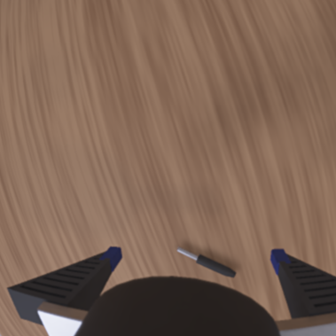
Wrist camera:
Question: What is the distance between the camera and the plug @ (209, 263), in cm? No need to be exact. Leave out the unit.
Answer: 18

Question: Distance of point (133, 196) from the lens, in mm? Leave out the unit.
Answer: 196

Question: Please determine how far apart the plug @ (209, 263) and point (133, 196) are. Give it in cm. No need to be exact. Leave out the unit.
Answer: 8

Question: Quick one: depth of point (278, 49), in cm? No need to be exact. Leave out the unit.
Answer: 16

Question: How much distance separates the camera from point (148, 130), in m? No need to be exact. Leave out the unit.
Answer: 0.19

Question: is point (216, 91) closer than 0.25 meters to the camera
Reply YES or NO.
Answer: YES

